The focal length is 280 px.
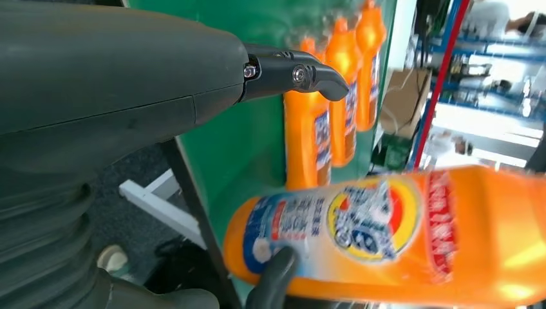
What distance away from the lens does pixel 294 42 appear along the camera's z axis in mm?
379
